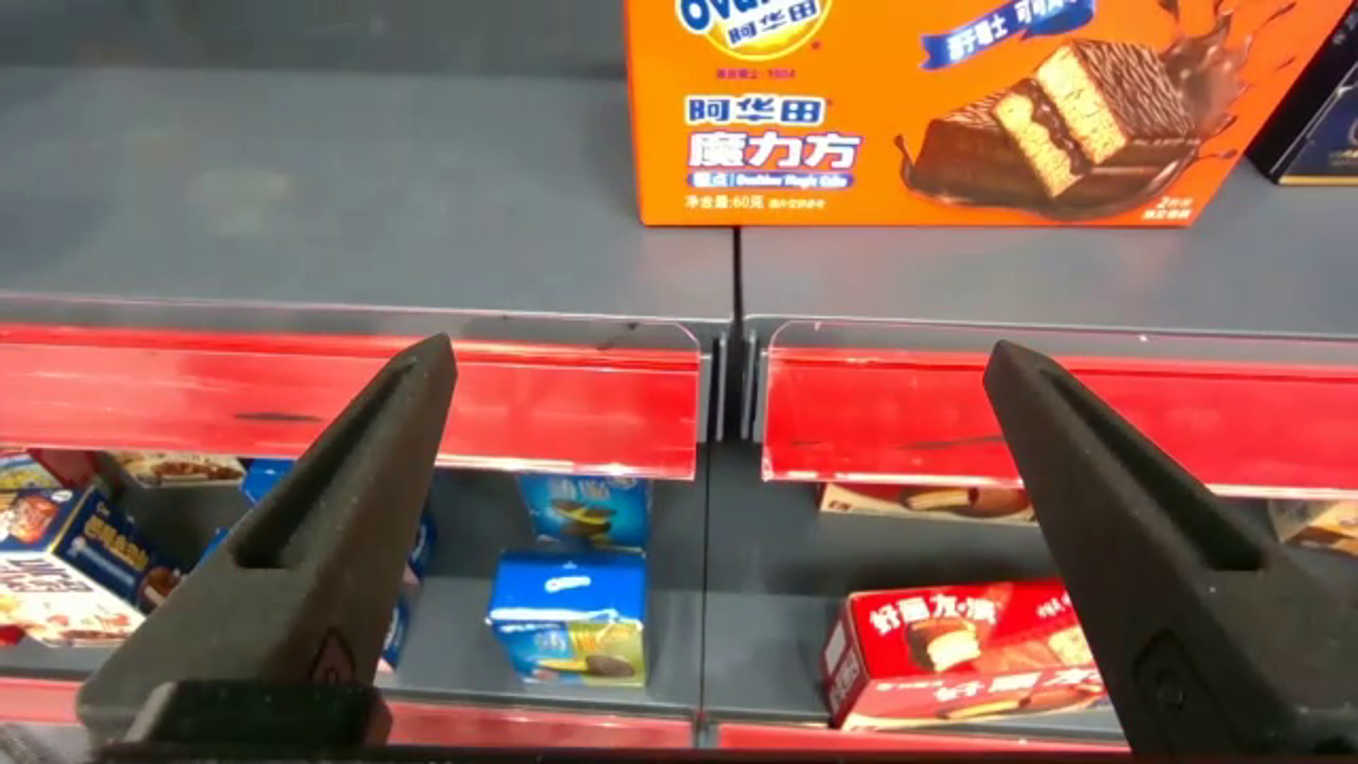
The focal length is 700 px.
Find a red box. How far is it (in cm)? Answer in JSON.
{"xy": [945, 654], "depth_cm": 43.2}
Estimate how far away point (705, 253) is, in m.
0.214
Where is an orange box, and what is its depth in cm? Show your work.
Location: (837, 113)
Edges: (633, 112), (1269, 112)
Span in the image = 1269 - 633 = 636 px
Actual span ≈ 17.4 cm
Distance from the camera = focal length · actual span / span in the image = 700 · 17.4 / 636 = 19.2 cm
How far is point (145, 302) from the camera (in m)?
0.203
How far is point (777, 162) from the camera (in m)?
0.203
